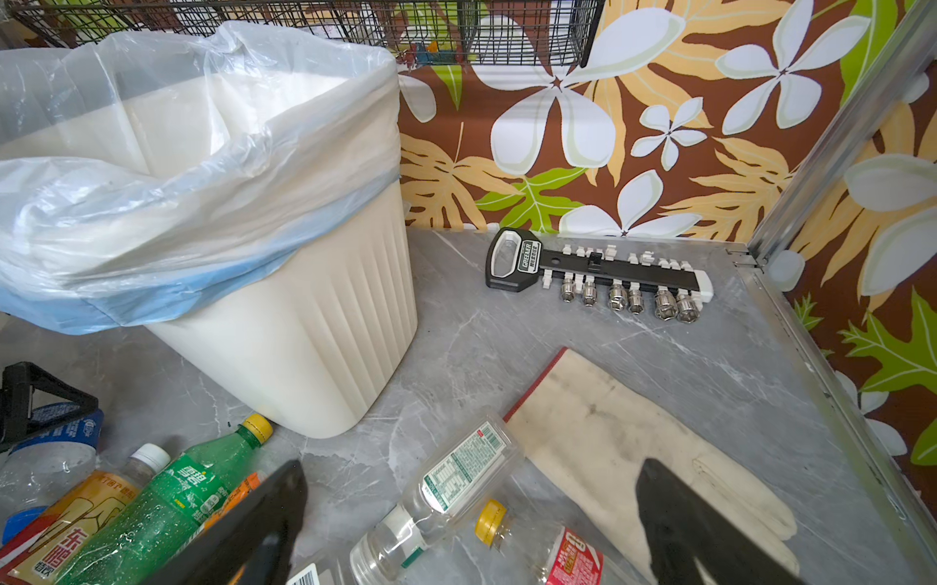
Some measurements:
Q1. Seen from the camera, in which direction would pushing the green-labelled bottle @ (122, 555) sideways never bring it nearer to the beige glove @ (587, 429): left or right?
A1. Left

Q2. If the picture were gradually cropped from its right side, which of the beige glove @ (587, 429) or the green-labelled bottle @ (122, 555) would survive longer?
A2. The green-labelled bottle

